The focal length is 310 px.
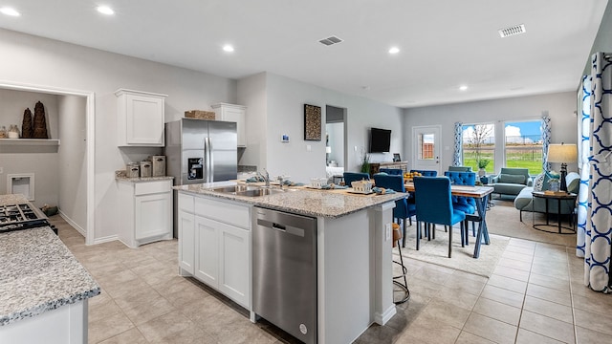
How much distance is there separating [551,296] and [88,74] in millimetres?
5796

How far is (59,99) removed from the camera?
5.80 metres

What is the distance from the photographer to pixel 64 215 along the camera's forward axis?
5746 millimetres

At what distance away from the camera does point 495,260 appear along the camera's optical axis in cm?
352

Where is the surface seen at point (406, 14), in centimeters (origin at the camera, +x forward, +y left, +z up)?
(320, -106, 165)

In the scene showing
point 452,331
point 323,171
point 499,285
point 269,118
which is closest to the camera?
point 452,331

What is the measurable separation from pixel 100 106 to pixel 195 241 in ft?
9.14

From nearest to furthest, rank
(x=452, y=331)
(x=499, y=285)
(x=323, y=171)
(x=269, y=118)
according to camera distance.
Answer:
(x=452, y=331) → (x=499, y=285) → (x=269, y=118) → (x=323, y=171)

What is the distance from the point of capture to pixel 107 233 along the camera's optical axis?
173 inches

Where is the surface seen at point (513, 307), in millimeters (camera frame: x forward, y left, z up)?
(2482, -1691, -1100)

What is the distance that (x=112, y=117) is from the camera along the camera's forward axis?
4340 millimetres

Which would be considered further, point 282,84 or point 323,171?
point 323,171

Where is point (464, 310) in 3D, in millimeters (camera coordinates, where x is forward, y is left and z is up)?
(2443, -1266, -1106)

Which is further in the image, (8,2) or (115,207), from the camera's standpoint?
(115,207)

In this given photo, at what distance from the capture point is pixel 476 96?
7883 millimetres

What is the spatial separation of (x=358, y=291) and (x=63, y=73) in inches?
176

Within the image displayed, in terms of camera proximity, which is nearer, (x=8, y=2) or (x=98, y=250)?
(x=8, y=2)

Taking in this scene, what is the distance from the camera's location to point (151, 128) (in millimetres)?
4434

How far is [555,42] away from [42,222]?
556cm

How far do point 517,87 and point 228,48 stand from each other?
247 inches

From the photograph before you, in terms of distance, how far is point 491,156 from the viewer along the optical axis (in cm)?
852

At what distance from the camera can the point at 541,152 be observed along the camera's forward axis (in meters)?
7.81

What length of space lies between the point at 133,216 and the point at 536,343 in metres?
4.39
